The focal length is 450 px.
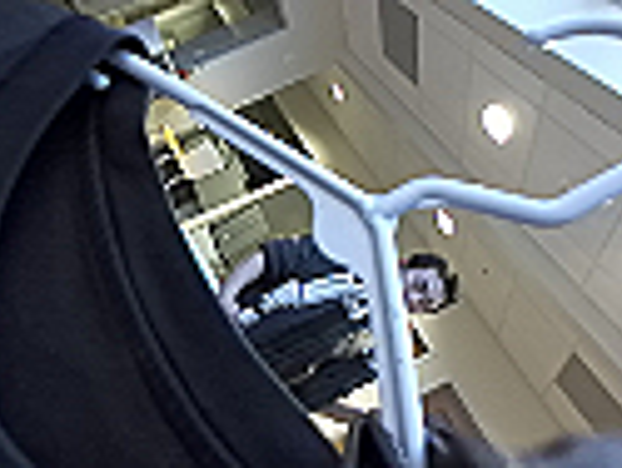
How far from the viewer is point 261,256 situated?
4.580ft

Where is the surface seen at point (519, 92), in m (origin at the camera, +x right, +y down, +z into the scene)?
(1.181, -0.801, 2.545)

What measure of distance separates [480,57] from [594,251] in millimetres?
1325

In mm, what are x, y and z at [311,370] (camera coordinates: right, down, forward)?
(0, 427, 1377)

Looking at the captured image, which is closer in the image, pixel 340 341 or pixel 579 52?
pixel 340 341

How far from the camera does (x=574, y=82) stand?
2168mm

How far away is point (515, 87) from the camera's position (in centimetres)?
256.7

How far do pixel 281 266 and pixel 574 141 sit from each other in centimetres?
179.3

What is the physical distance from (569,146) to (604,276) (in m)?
0.723

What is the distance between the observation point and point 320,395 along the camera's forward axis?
4.417 ft

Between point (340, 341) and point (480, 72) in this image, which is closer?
point (340, 341)

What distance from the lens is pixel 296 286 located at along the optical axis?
3.888 ft

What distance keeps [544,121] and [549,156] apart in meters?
0.193

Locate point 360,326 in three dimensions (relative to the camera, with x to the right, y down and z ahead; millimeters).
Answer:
(141, 261, 1257)

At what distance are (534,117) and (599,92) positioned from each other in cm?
46.0

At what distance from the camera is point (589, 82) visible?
2.084m

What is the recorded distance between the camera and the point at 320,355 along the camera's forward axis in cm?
131.5

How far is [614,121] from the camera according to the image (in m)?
2.017

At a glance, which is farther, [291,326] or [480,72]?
[480,72]

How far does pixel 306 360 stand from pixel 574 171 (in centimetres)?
188.0

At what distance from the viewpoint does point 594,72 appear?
2071 millimetres
